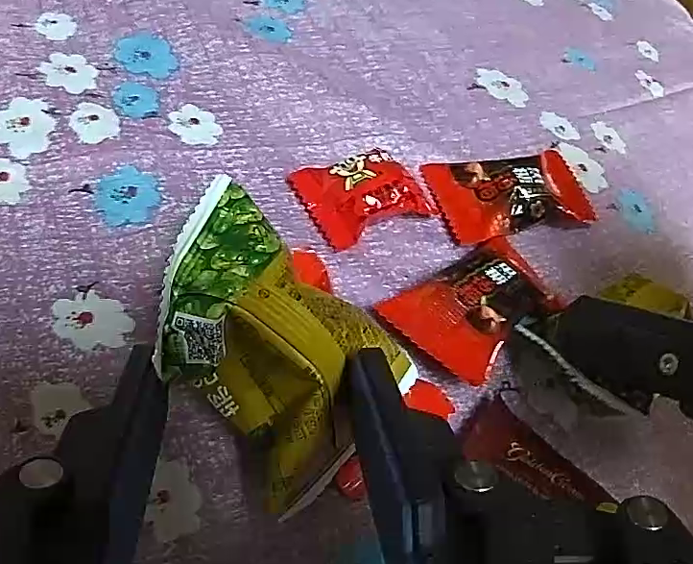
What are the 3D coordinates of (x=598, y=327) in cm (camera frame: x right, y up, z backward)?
(6.4, -1.3, -14.0)

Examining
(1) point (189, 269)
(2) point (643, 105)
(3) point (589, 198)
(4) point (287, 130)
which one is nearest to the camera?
(1) point (189, 269)

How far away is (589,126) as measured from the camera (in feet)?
0.84

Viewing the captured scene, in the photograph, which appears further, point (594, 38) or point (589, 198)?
point (594, 38)

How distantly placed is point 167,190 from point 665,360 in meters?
0.15

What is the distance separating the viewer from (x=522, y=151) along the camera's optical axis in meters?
0.23

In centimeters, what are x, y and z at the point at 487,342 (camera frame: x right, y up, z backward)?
(4.0, -1.7, -16.2)

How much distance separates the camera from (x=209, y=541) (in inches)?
4.99

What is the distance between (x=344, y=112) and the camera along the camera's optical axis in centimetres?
21.5

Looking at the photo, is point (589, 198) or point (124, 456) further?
point (589, 198)

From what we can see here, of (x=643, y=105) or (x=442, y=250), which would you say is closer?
(x=442, y=250)

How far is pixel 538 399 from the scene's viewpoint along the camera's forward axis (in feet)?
0.56

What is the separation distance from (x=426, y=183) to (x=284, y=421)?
0.359 feet

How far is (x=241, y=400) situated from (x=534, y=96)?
0.659ft

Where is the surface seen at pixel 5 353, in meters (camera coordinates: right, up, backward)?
(-0.086, -0.021, -0.133)

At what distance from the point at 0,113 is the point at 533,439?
20.1cm

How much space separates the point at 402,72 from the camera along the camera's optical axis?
9.56 inches

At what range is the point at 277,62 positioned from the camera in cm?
22.2

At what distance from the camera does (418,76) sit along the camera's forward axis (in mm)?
244

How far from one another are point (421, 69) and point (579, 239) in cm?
10.1

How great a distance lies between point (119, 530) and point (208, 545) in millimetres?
57

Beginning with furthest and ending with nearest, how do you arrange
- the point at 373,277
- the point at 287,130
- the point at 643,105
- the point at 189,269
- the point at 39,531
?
the point at 643,105, the point at 287,130, the point at 373,277, the point at 189,269, the point at 39,531

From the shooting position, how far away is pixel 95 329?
0.14 m
